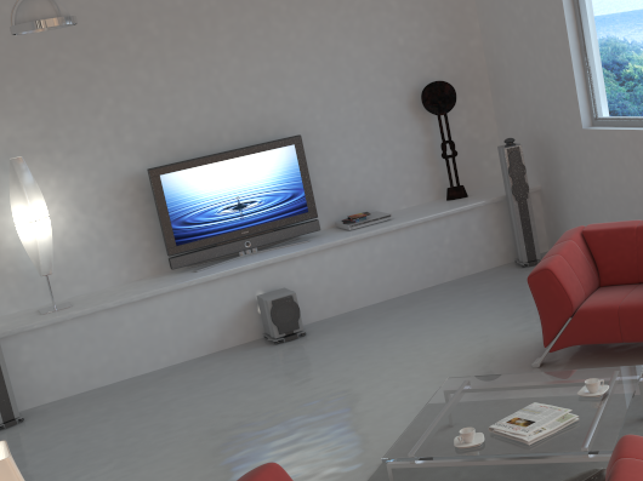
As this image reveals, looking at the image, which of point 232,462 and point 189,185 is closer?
point 232,462

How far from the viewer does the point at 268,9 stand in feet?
31.3

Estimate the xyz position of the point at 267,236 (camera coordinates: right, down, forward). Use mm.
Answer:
(-465, -32, 9505)

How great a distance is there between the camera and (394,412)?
6773 millimetres

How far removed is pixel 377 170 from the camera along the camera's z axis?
1007 cm

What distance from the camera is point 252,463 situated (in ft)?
21.2

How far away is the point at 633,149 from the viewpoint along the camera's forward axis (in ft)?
27.7

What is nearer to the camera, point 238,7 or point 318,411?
point 318,411

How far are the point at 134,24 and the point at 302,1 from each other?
4.94 feet

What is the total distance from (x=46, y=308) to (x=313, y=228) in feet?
7.65

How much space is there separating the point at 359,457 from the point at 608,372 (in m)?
1.50

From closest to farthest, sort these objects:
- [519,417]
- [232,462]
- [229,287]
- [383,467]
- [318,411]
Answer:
[519,417]
[383,467]
[232,462]
[318,411]
[229,287]

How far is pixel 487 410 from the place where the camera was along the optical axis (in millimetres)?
5667

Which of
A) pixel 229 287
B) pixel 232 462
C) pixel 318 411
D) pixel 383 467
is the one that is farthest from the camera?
pixel 229 287

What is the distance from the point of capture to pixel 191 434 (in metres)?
7.21

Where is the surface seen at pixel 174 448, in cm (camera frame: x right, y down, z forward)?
(-93, 133, 701)

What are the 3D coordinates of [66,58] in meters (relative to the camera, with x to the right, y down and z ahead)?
(-2.07, -1.49, 9.01)

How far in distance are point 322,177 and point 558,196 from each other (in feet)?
7.14

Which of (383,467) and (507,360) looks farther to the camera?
(507,360)

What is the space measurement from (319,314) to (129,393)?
1794mm

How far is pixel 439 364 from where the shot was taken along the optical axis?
7.51 metres

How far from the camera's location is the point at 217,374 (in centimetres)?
842

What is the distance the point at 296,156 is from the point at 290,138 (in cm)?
17
